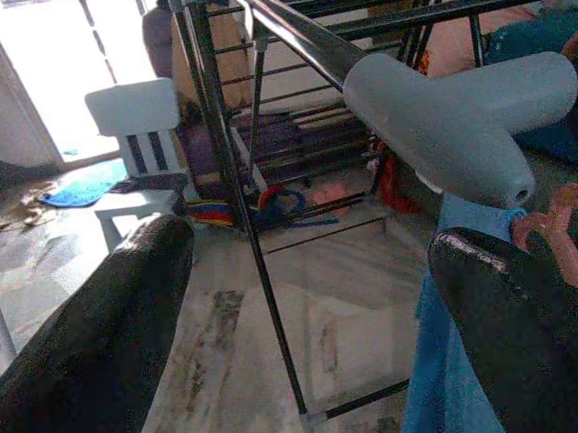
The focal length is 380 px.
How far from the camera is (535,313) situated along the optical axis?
0.209 feet

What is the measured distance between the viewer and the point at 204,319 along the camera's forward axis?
111.9cm

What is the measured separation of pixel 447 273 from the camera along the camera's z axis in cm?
9.4

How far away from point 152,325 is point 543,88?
11.5 cm

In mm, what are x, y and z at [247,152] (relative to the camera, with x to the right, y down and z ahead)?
(-94, -145, 849)

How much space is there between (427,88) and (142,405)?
0.332 ft

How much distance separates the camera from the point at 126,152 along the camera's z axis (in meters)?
1.355

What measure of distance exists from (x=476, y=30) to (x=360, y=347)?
30.64 inches

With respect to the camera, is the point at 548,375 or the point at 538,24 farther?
the point at 538,24

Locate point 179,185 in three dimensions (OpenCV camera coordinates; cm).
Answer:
(-38.2, -10.7, 130.6)

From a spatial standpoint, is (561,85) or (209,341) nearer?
(561,85)

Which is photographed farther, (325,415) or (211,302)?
(211,302)

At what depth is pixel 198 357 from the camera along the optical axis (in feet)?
3.320

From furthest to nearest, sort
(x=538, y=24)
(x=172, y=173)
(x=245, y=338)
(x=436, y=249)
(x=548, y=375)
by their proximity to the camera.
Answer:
(x=172, y=173) > (x=245, y=338) > (x=538, y=24) > (x=436, y=249) > (x=548, y=375)

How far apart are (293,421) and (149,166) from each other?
3.245 ft

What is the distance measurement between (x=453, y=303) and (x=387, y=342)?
0.940 metres

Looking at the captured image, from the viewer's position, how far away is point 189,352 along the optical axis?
102.8cm

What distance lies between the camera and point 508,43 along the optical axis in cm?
83.7

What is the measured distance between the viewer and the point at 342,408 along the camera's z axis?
80.7cm

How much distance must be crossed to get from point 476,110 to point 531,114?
0.022 meters

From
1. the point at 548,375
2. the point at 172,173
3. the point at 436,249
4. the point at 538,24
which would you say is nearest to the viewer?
the point at 548,375

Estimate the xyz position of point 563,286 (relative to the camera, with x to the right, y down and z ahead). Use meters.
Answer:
(0.050, 0.013, 0.068)

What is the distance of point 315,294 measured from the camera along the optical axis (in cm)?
112.3
